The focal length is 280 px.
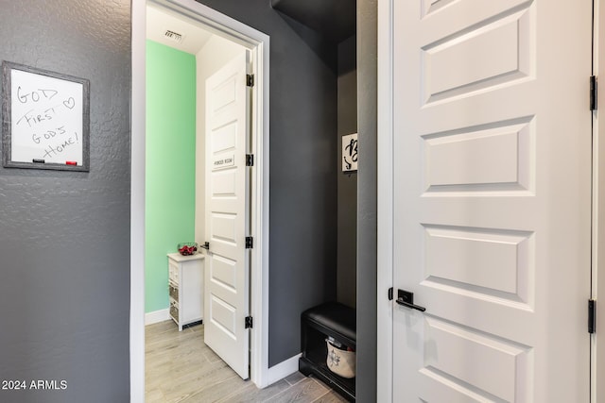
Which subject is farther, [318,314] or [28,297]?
[318,314]

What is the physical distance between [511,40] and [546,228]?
2.05 feet

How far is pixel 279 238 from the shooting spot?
2.15 metres

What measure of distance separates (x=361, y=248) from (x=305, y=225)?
96 centimetres

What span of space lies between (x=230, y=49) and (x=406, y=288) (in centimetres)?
262

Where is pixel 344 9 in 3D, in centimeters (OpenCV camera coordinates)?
(32, -145, 211)

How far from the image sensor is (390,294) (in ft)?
4.06

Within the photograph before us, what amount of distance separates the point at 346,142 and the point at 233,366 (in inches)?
80.9

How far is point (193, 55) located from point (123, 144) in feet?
8.13

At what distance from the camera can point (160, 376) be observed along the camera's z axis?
2133 mm

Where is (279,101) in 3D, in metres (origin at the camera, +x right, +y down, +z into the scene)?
(-0.18, -0.77, 2.14)

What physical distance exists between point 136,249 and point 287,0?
1.93m

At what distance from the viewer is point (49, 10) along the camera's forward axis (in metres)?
1.23

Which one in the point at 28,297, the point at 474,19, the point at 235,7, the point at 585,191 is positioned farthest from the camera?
the point at 235,7

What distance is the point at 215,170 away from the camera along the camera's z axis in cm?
248

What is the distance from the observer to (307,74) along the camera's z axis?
232 cm

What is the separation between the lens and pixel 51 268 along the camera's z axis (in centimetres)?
124

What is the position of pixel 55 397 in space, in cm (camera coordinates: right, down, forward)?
(-109, 87, 124)

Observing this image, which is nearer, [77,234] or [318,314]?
[77,234]

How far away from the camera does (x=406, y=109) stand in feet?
3.92

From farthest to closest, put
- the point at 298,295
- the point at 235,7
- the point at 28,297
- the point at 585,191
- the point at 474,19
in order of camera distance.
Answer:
the point at 298,295 → the point at 235,7 → the point at 28,297 → the point at 474,19 → the point at 585,191

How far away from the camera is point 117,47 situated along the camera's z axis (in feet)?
4.53

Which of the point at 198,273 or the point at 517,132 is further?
the point at 198,273
